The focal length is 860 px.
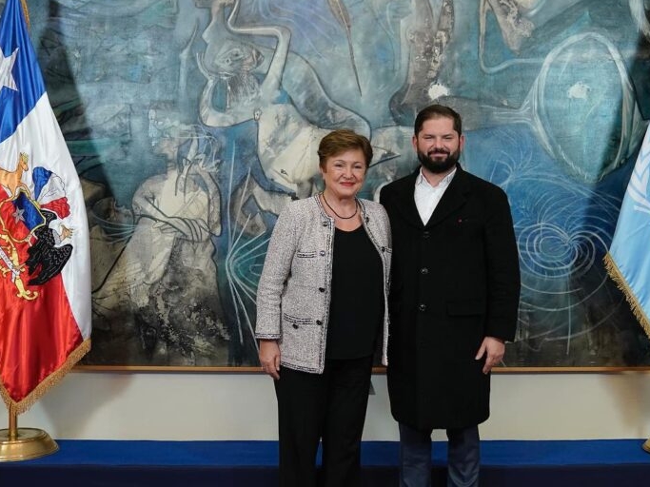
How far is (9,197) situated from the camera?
4.02m

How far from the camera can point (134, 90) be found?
4.34m

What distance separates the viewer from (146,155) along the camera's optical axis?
4350mm

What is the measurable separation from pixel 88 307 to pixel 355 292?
146cm

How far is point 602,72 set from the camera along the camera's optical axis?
4.32 metres

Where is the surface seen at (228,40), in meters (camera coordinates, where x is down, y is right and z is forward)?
(-1.01, -0.48, 4.32)

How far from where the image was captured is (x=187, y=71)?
433 centimetres

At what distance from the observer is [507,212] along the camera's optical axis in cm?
348

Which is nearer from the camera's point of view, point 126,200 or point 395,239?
point 395,239

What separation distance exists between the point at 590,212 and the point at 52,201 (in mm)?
2627

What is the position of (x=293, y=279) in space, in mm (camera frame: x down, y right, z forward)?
(140, -122, 3386)

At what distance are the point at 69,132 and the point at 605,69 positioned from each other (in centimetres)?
271

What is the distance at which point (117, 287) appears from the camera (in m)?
4.38

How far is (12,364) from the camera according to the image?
4.01 metres

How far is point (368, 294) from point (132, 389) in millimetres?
1672

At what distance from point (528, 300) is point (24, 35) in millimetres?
2767

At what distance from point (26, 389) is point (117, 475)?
0.61 m

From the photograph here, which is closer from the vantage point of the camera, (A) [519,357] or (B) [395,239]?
(B) [395,239]

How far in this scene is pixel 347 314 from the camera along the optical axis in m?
3.36

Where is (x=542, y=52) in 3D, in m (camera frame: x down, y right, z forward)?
(-0.96, 1.10, 4.31)
